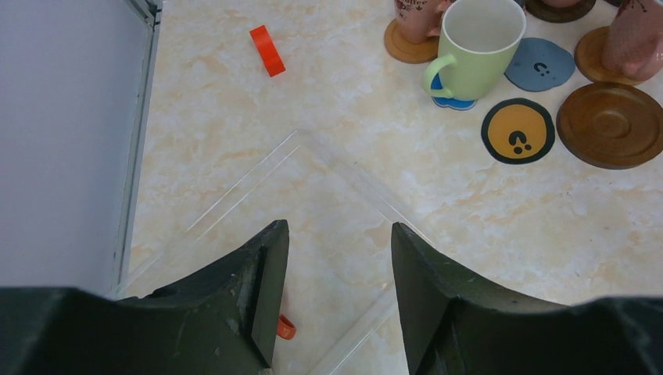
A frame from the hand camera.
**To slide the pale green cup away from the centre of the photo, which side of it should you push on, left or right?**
left

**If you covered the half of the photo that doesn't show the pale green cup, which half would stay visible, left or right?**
right

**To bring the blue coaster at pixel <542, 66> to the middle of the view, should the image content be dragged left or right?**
left

